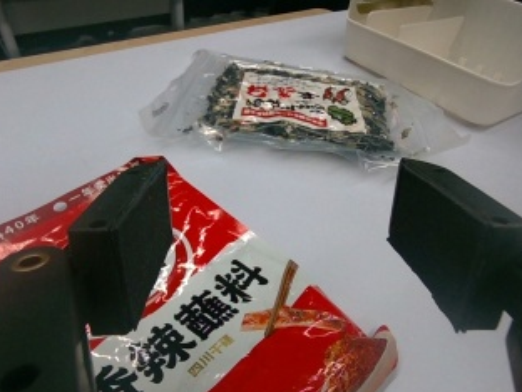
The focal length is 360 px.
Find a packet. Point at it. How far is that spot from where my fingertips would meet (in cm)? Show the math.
Where the fingertips would meet: at (275, 185), depth ≈ 10.8 cm
Packet: at (285, 106), depth ≈ 34.1 cm
Forward = object depth - fingertip depth = 34.1 - 10.8 = 23.3 cm
Right of the fingertips ≈ 2.0 cm
Down from the fingertips ≈ -8.4 cm
Straight-line distance = √(forward² + right² + down²) = √(23.3² + 2.0² + (-8.4)²) = 24.8 cm
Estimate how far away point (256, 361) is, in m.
0.168
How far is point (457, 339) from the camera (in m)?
0.203
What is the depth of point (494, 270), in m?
0.076
